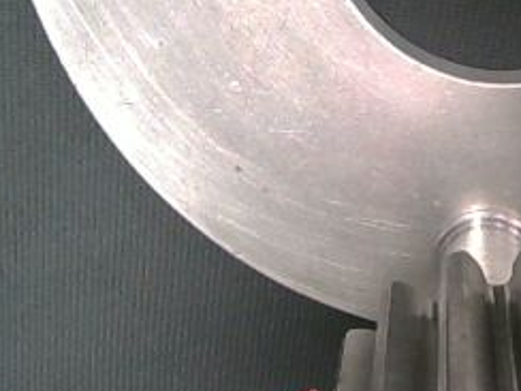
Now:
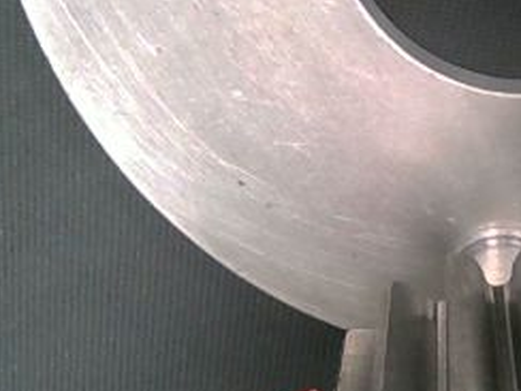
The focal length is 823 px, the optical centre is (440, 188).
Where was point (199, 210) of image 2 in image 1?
[199, 195]
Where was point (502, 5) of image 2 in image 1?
[483, 0]
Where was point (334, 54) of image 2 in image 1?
[325, 47]
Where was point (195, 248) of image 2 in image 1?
[195, 232]
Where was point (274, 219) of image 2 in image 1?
[270, 203]
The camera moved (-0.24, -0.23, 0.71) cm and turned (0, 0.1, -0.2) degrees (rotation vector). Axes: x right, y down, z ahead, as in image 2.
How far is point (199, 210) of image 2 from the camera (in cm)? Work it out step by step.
Same point in image 1: (199, 195)
Lens distortion: small
Without the rotation = (199, 195) rotated by (0, -0.1, 0.2) degrees = (197, 194)
Shift in y = 194 - 210 = -16 px
Pixels from centre = 194 - 188 = 6 px
Depth = (focal length · move down - pixels from centre · move ahead) / shift = (823 · (-0.23) - 6 · 0.71) / (-16) = (-189.29 - 4.26) / (-16) = -193.55 / (-16) = 12.1 cm
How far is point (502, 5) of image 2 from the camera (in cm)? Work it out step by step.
Same point in image 1: (483, 0)
Lens distortion: small
Without the rotation = (483, 0) rotated by (0, -0.1, 0.2) degrees = (482, 0)
Shift in x = 482 - 502 = -20 px
Pixels from centre = 482 - 440 = 42 px
Depth = (focal length · move right - pixels from centre · move ahead) / shift = (823 · (-0.24) - 42 · 0.71) / (-20) = (-197.52 - 29.82) / (-20) = -227.34 / (-20) = 11.4 cm
